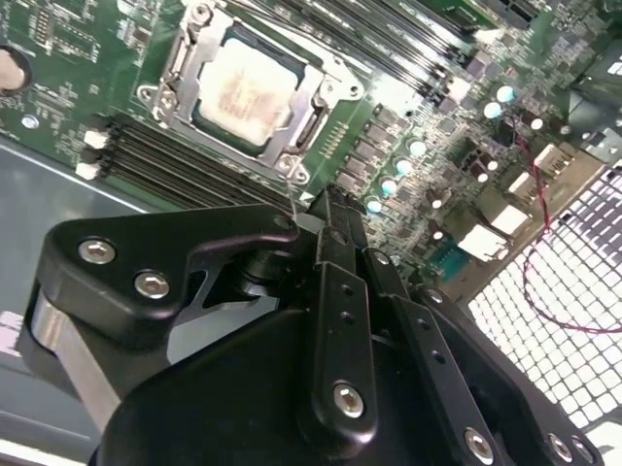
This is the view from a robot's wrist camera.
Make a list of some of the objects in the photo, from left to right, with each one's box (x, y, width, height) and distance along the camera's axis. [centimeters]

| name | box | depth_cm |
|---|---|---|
| green motherboard | [0, 0, 614, 283] | 20.4 |
| silver CPU processor | [137, 1, 227, 184] | 19.2 |

